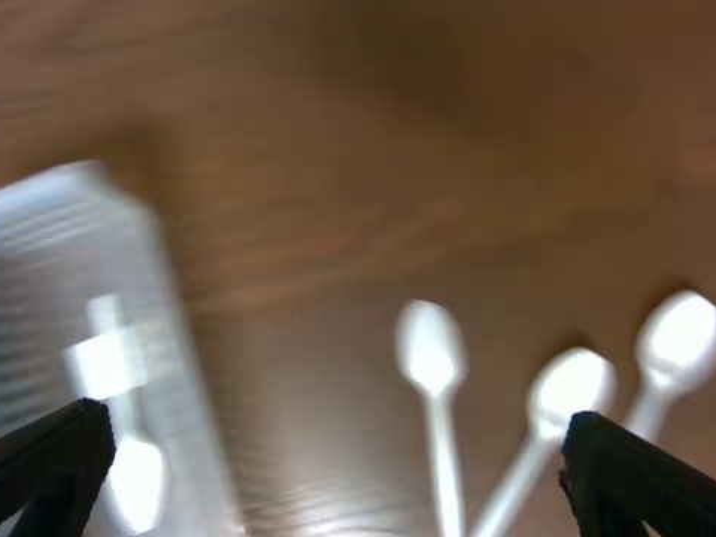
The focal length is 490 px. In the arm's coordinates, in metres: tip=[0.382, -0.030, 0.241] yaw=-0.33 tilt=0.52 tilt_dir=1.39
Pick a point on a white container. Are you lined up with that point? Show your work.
White container: at (5, 261)
Where the gripper would land: (366, 347)
Offset right in the picture ≈ -0.266 m
Offset up in the picture ≈ 0.060 m
Picture right, in the arm's axes = (cos(yaw), sin(yaw)) = (cos(-0.33), sin(-0.33)) = (0.946, -0.324)
Picture up, in the arm's axes = (-sin(yaw), cos(yaw)) = (0.324, 0.946)
Move = offset right · picture right + offset up · picture up = -0.266 · (0.946, -0.324) + 0.060 · (0.324, 0.946) = (-0.232, 0.143) m
New position = tip + move = (0.382, -0.030) + (-0.232, 0.143) = (0.150, 0.113) m
Distance to move = √((-0.232)² + 0.143²) = 0.273 m
Lined up (within 0.02 m)? 0.273 ≥ 0.02, so no
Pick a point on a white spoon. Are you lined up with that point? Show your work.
White spoon: at (572, 387)
Where the gripper would land: (366, 347)
Offset right in the picture ≈ 0.138 m
Offset up in the picture ≈ -0.024 m
Picture right, in the arm's axes = (cos(yaw), sin(yaw)) = (cos(-0.33), sin(-0.33)) = (0.946, -0.324)
Picture up, in the arm's axes = (-sin(yaw), cos(yaw)) = (0.324, 0.946)
Move = offset right · picture right + offset up · picture up = 0.138 · (0.946, -0.324) + (-0.024) · (0.324, 0.946) = (0.123, -0.067) m
New position = tip + move = (0.382, -0.030) + (0.123, -0.067) = (0.505, -0.097) m
Distance to move = √(0.123² + (-0.067)²) = 0.140 m
Lined up (within 0.02 m)? 0.140 ≥ 0.02, so no
